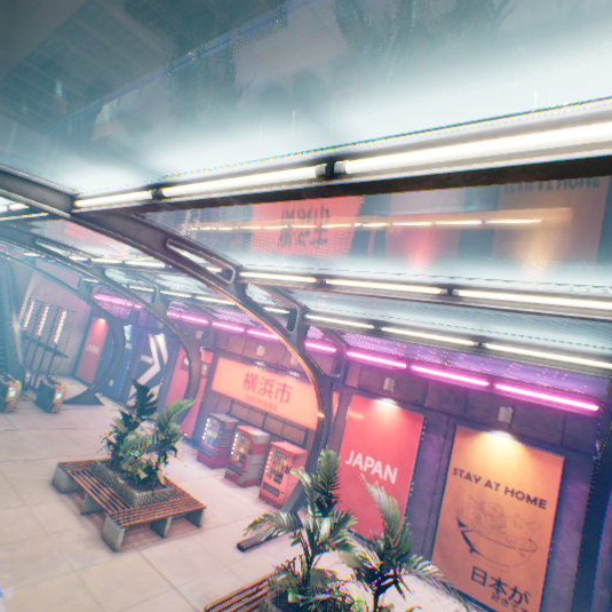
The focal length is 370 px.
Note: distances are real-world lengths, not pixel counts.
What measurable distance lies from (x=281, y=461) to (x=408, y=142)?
13.1 m

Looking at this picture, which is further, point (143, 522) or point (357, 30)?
point (357, 30)

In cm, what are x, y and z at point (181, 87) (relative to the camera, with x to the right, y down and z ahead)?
(-615, -1067, 1784)

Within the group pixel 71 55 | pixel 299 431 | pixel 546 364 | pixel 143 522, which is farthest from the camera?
pixel 71 55

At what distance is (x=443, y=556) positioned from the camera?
1065cm

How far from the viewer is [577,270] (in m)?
29.3

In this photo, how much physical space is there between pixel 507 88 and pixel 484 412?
10396 millimetres

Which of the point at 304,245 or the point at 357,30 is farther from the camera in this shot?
the point at 304,245

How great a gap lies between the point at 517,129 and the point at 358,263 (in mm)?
38687

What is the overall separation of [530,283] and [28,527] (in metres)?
33.4

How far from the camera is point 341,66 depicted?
13272 mm

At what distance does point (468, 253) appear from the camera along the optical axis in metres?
33.2

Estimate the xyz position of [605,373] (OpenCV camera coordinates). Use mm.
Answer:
(5285, 1209, 6772)

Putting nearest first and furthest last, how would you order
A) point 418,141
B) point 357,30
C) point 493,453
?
point 418,141 < point 493,453 < point 357,30

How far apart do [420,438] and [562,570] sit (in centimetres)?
437

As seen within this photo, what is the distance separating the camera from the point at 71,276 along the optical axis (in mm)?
24928

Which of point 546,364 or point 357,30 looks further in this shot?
point 357,30

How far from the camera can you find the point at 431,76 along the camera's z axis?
12.6m

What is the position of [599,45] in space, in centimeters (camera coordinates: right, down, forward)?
(636, -566, 847)

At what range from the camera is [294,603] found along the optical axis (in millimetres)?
6687

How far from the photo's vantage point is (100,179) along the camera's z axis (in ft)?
84.8

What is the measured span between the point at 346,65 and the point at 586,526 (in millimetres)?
14922

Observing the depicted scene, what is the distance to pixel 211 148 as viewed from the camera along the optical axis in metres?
20.3
